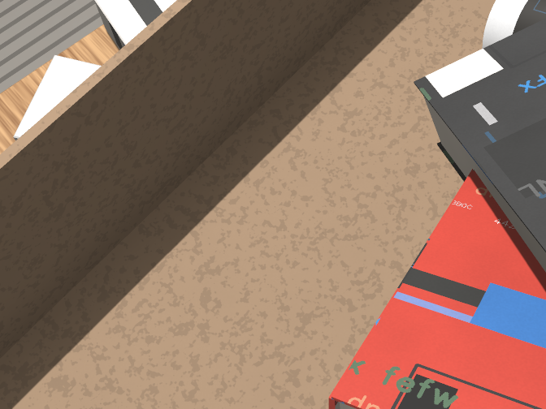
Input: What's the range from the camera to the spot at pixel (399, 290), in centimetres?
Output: 27.4 cm
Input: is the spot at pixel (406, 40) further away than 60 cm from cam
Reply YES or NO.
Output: NO
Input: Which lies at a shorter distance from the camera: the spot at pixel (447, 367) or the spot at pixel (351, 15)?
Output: The spot at pixel (447, 367)
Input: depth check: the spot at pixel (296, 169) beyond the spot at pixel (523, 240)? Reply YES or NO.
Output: YES
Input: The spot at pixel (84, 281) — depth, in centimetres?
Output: 44.1 cm
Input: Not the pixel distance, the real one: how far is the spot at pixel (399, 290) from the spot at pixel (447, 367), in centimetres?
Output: 3.3 cm
